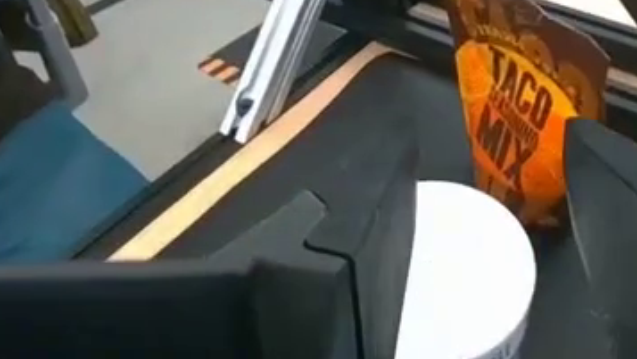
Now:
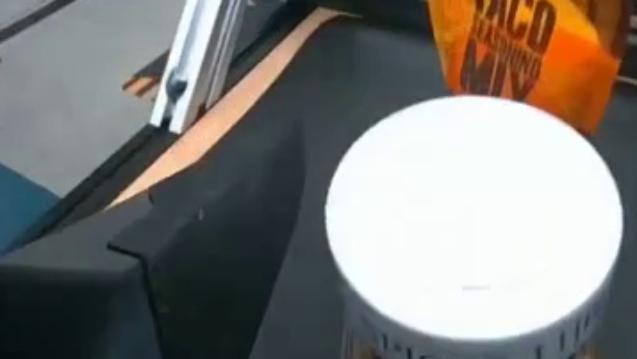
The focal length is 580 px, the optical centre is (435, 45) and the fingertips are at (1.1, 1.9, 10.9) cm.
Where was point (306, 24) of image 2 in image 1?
[360, 56]
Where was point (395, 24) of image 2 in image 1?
[437, 68]
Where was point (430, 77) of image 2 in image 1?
[459, 120]
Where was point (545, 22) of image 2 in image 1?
[543, 105]
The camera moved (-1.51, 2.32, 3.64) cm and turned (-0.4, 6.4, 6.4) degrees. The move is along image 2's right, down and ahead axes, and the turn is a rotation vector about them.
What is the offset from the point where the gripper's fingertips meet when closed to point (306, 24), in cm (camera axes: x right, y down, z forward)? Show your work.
Same point in image 1: (360, 56)
Lens distortion: small
With the camera's turn undone = (360, 56) rotated by (0.4, -6.4, -6.4) degrees = (295, 64)
Disparity in y = 64 - 24 = 40 px
Pixels from centre = 64 - 45 = 19 px
Depth = (focal length · move down - pixels from centre · move ahead) / disparity = (580 · 2.32 - 19 · 3.64) / 40 = (1345.6 - 69.16) / 40 = 1276.44 / 40 = 31.9 cm
Right of the camera = (x - centre x) · depth / focal length = (306 - 435) · 31.9 / 580 = -7.1 cm
Down from the camera = (y - centre y) · depth / focal length = (24 - 45) · 31.9 / 580 = -1.2 cm
Offset = (right, down, depth) - fingertips = (-7.1, -1.2, 31.9) - (1.1, 1.9, 10.9) = (-8.2, -3.1, 21.0) cm
Between the fingers? no
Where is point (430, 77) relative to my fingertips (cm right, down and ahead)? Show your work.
Same point in image 1: (459, 120)
Lens distortion: small
With the camera's turn undone = (459, 120) rotated by (0.4, -6.4, -6.4) degrees = (402, 116)
Disparity in y = 116 - 77 = 39 px
Pixels from centre = 116 - 45 = 71 px
Depth = (focal length · move down - pixels from centre · move ahead) / disparity = (580 · 2.32 - 71 · 3.64) / 39 = (1345.6 - 258.44) / 39 = 1087.16 / 39 = 27.9 cm
Right of the camera = (x - centre x) · depth / focal length = (430 - 435) · 27.9 / 580 = -0.2 cm
Down from the camera = (y - centre y) · depth / focal length = (77 - 45) · 27.9 / 580 = 1.5 cm
Offset = (right, down, depth) - fingertips = (-0.2, 1.5, 27.9) - (1.1, 1.9, 10.9) = (-1.3, -0.4, 17.0) cm
Between the fingers? no
